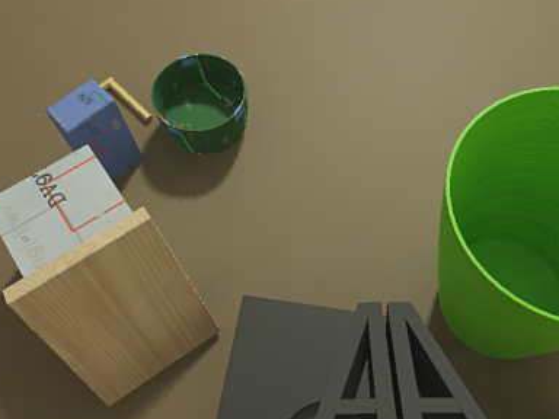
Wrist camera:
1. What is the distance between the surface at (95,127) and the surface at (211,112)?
Approximately 0.078 m.
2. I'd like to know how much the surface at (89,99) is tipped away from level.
Approximately 0°.
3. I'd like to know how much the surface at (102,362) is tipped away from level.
Approximately 67°.
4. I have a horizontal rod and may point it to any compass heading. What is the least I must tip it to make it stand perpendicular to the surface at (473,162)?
Approximately 7°.
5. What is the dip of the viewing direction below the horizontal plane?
Approximately 64°.
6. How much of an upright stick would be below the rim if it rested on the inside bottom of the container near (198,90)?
Approximately 0.024 m.
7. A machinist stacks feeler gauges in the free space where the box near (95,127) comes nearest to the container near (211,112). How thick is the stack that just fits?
Approximately 0.018 m.
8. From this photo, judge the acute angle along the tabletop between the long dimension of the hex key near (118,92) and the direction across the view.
Approximately 46°.
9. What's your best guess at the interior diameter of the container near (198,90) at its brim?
Approximately 0.053 m.
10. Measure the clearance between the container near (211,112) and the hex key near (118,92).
Approximately 0.009 m.
